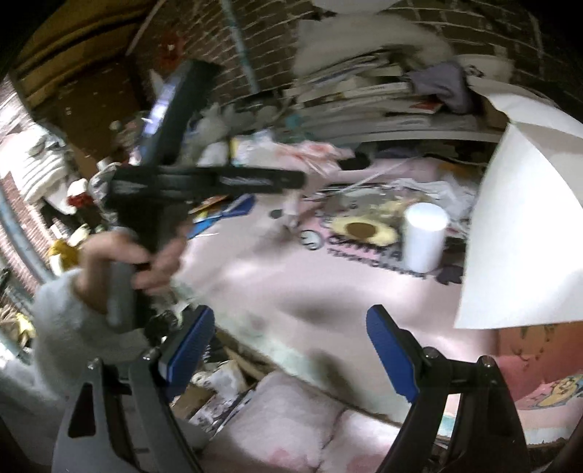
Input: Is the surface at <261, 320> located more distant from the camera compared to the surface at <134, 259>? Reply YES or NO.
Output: YES.
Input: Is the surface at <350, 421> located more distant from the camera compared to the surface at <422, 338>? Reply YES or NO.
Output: YES.
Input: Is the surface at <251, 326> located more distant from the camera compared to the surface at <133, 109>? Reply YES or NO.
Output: NO.
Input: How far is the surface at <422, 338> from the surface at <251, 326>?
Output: ~145 millimetres.
